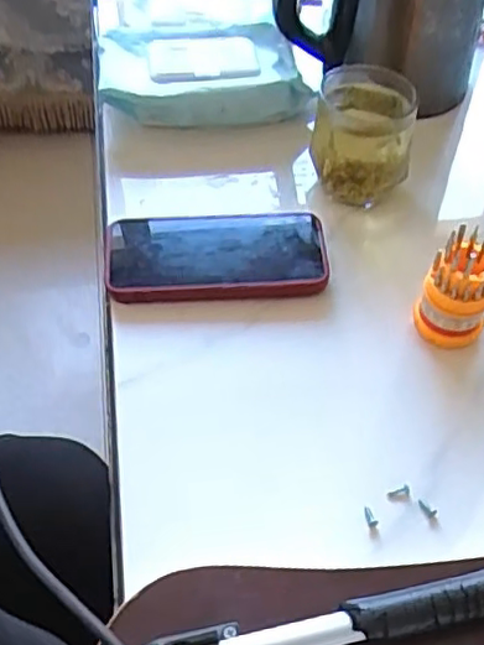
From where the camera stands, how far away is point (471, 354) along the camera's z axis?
0.501 metres

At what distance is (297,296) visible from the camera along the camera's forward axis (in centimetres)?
53.0

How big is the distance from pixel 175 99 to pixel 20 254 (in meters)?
0.774

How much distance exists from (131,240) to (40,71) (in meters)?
0.884

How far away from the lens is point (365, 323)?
511mm

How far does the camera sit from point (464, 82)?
26.39 inches

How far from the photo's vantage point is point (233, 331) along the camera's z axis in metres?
0.514

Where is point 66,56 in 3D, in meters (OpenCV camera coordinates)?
(-0.283, -0.428, 1.282)

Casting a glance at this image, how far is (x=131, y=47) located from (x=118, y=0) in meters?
0.148

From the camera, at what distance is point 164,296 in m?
0.530

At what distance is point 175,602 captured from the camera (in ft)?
1.212

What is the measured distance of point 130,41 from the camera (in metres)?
0.684

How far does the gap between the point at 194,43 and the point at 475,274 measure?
0.343 meters

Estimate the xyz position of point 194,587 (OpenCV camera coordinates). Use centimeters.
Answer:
(-2.5, 14.6, 37.5)

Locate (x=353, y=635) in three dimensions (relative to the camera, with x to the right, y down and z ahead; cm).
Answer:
(5.6, 15.9, 33.7)

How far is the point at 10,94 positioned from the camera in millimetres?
1354

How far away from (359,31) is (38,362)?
65.8cm
